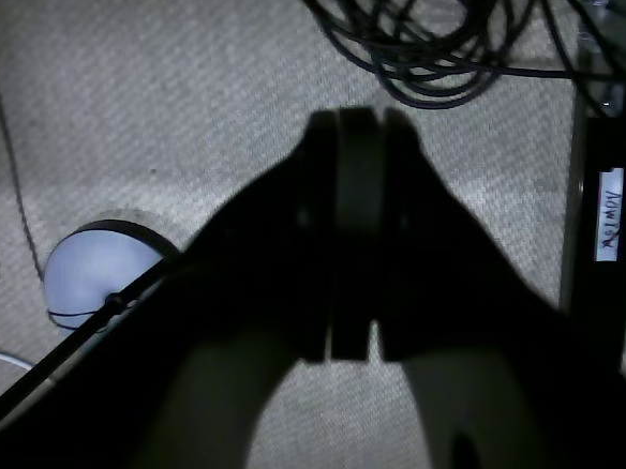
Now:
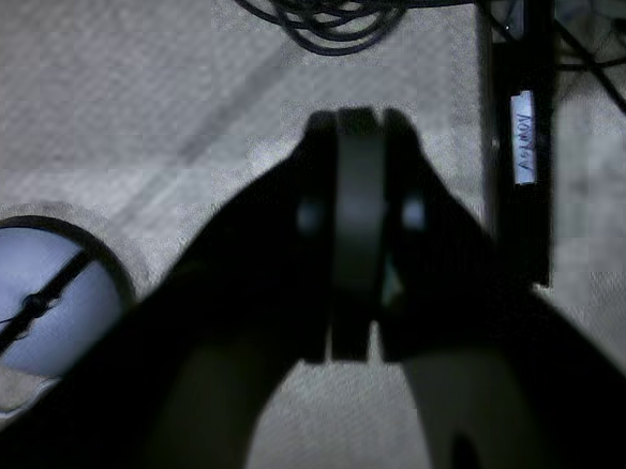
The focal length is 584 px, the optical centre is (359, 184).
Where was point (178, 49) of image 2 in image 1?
[275, 86]
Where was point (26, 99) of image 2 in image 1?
[135, 116]
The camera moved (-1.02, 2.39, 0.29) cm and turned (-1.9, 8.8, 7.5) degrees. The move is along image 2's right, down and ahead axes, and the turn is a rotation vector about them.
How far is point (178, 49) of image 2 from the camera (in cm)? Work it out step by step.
In image 1: (275, 86)
Lens distortion: small
Corrected for the turn = (275, 86) rotated by (1.9, -8.8, -7.5) degrees = (166, 80)
Disparity in y = 80 - 49 = 31 px
Pixels from centre = 80 - 184 = -104 px
Depth = (focal length * move down - pixels from centre * move ahead) / disparity = (584 * 2.39 - (-104) * 0.29) / 31 = (1395.76 - (-30.16)) / 31 = 1425.92 / 31 = 46.0 cm
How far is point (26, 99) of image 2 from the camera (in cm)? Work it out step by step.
In image 1: (135, 116)
Lens distortion: small
Corrected for the turn = (135, 116) rotated by (1.9, -8.8, -7.5) degrees = (15, 129)
Disparity in y = 129 - 99 = 30 px
Pixels from centre = 129 - 184 = -55 px
Depth = (focal length * move down - pixels from centre * move ahead) / disparity = (584 * 2.39 - (-55) * 0.29) / 30 = (1395.76 - (-15.95)) / 30 = 1411.71 / 30 = 47.1 cm
